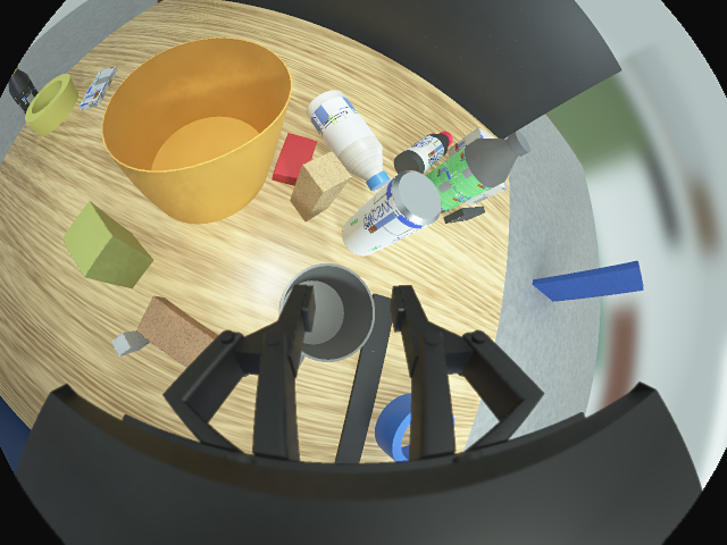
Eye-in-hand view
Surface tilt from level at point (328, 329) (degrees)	1
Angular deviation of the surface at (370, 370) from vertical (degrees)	90
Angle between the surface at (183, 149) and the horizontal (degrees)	0
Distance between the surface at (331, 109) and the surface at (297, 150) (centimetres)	7
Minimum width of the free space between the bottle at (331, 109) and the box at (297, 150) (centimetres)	1
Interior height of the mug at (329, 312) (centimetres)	7
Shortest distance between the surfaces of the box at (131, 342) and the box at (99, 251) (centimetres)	5
